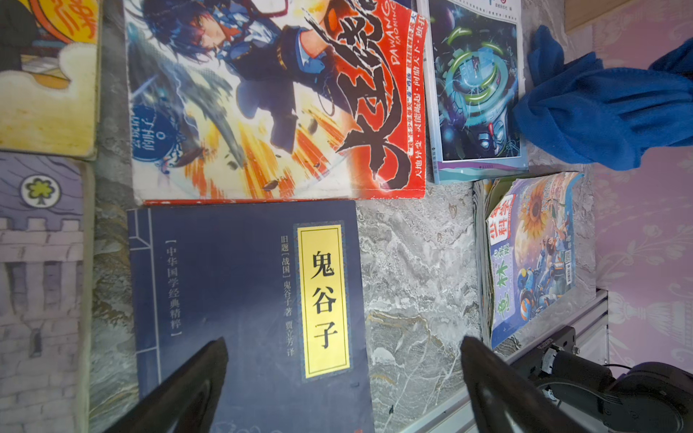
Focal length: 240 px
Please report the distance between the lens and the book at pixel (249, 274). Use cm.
15.0
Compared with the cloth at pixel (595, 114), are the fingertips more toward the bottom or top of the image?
bottom
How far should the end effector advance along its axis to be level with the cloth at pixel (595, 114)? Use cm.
22.9
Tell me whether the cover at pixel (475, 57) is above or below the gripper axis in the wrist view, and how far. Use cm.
up 11.0
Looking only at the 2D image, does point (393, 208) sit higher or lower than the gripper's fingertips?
higher
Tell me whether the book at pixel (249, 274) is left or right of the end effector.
left
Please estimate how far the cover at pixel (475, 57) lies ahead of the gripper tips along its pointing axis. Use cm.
25.8
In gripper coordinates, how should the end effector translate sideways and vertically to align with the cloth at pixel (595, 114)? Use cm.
right 28.5; up 5.7
